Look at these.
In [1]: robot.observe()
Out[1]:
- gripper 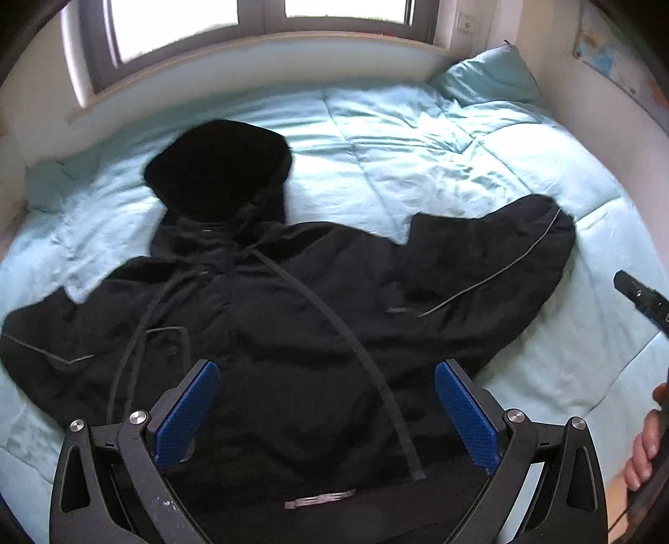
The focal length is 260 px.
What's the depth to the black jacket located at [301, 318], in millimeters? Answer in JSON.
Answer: {"answer_mm": 300}
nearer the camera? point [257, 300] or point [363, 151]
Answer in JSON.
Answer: {"answer": "point [257, 300]"}
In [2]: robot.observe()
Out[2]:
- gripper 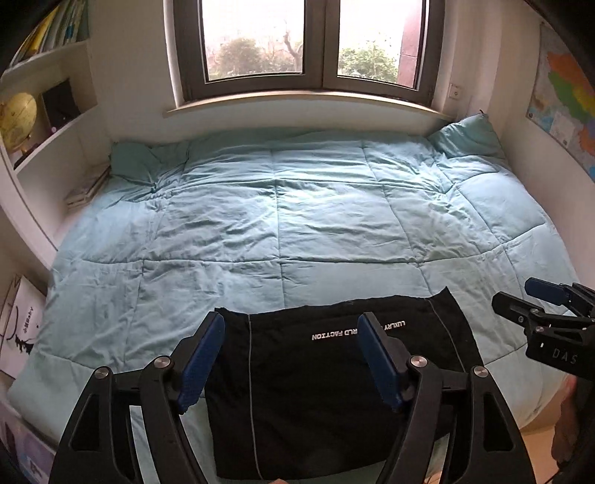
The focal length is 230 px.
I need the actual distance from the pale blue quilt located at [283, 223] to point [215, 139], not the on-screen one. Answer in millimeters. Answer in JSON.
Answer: {"answer_mm": 535}
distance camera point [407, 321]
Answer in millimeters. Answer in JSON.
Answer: {"answer_mm": 383}
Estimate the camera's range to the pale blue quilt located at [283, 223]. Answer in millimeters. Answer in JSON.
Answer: {"answer_mm": 638}
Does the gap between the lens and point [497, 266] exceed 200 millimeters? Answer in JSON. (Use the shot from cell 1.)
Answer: {"answer": true}
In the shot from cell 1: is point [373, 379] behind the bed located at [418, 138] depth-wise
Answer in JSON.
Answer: {"answer": false}
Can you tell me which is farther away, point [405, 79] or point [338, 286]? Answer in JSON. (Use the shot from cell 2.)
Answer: {"answer": "point [405, 79]"}
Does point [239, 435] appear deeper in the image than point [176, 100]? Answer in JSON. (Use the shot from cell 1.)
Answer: {"answer": false}
